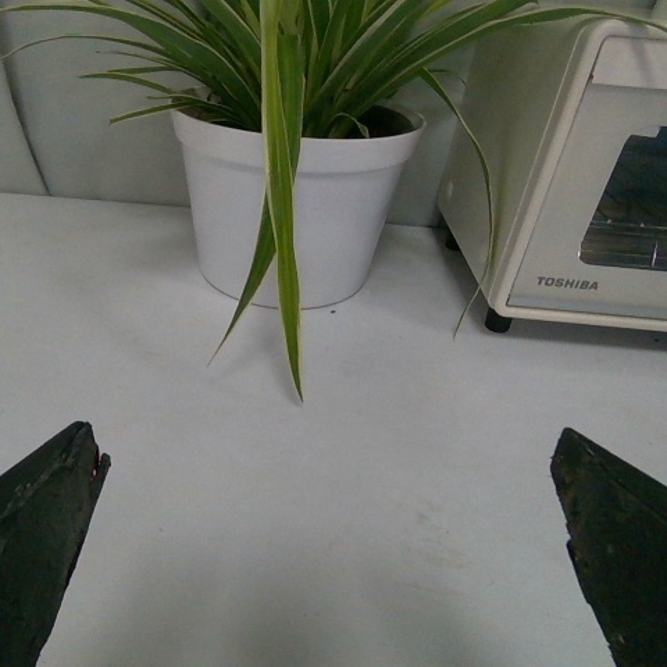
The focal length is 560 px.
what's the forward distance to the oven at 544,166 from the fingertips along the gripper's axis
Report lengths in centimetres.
24.1 cm
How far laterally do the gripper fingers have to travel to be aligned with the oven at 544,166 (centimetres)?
Right 14.8 cm
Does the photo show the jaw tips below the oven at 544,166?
Yes
